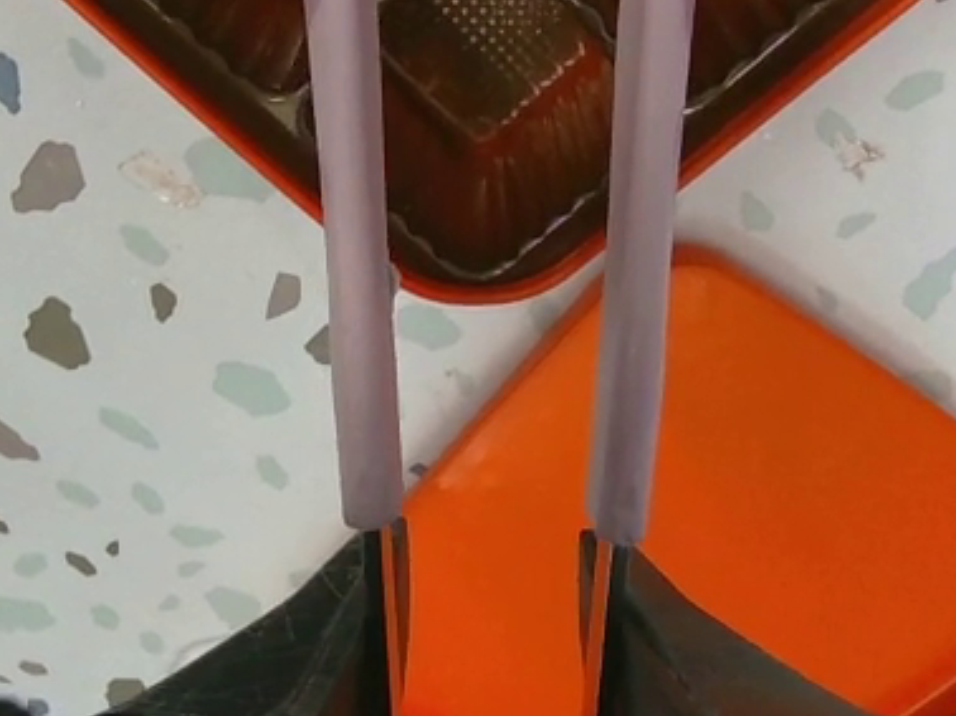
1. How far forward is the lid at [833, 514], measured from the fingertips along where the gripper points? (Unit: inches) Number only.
2.8
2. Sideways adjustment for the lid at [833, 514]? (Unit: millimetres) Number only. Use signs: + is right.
91
